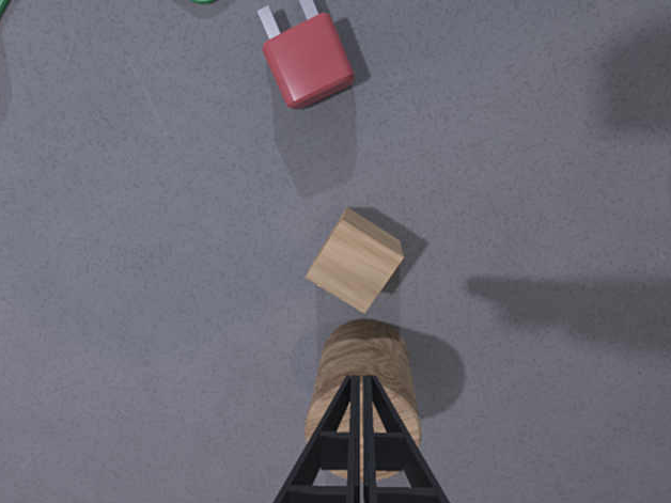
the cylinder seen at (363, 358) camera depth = 0.21 meters
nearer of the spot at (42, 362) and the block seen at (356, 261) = the block seen at (356, 261)
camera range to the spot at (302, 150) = 0.23 meters
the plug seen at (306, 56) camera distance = 0.20 meters
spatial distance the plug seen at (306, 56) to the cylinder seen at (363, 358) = 0.16 meters
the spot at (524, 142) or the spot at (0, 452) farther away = the spot at (0, 452)
